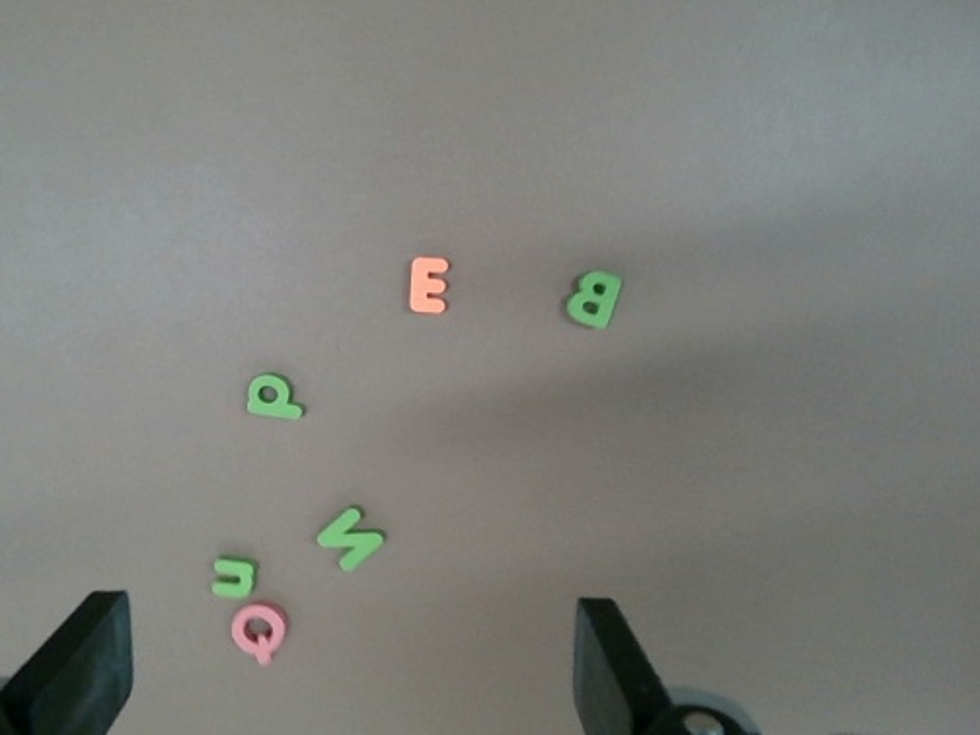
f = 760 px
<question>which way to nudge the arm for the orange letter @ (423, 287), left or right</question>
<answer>My answer: right.</answer>
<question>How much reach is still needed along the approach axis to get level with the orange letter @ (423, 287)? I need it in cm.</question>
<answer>About 28.6 cm along the axis.</answer>
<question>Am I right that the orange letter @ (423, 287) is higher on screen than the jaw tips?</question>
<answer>Yes.</answer>
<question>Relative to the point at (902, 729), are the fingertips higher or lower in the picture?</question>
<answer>In the picture, the fingertips appear higher than the point at (902, 729).</answer>
